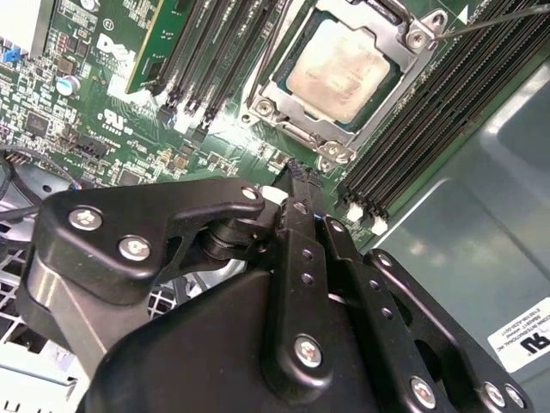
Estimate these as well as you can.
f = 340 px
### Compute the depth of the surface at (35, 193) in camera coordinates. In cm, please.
Around 22.9 centimeters.

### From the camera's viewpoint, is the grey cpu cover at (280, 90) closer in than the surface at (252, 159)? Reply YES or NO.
YES

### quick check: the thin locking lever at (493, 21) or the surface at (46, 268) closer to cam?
Closer: the surface at (46, 268)

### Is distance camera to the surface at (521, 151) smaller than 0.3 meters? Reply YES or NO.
YES

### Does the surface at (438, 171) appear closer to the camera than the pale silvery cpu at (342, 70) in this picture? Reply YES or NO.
NO

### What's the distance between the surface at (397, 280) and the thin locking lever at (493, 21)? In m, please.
That's roughly 0.139 meters.

